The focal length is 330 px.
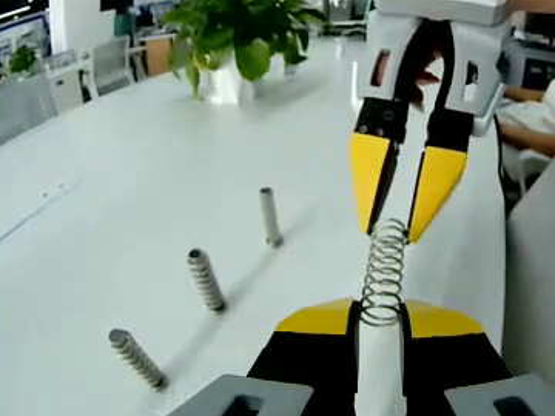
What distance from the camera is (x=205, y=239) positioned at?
1.075 feet

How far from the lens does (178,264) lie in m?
0.301

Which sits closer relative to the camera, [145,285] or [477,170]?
[145,285]

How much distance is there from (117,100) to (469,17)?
1.009 meters

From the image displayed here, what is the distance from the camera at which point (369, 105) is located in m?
0.159

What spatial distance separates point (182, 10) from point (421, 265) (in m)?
0.739

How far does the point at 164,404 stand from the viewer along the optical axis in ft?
0.606

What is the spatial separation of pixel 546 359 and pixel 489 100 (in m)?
0.190

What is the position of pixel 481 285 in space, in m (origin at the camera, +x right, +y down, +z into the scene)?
(0.162, 0.070, 0.226)

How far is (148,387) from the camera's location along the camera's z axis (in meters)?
0.196

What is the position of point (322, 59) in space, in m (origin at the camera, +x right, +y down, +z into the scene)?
(0.157, -0.571, 1.162)

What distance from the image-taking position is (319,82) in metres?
0.834

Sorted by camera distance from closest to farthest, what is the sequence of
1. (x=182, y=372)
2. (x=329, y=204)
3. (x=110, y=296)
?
(x=182, y=372), (x=110, y=296), (x=329, y=204)

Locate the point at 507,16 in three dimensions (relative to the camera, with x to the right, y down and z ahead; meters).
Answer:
(0.136, -0.118, 0.138)

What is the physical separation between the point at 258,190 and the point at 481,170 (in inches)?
11.68

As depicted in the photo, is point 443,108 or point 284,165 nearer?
point 443,108

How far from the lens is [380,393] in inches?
6.92

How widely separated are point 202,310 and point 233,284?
3.7 cm

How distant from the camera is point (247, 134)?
1.810 feet

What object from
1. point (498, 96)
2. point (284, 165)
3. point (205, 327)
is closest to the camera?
point (498, 96)

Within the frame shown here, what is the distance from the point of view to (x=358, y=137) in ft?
0.519

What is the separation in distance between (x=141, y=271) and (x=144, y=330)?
7.0 cm

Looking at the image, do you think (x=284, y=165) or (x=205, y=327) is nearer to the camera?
(x=205, y=327)
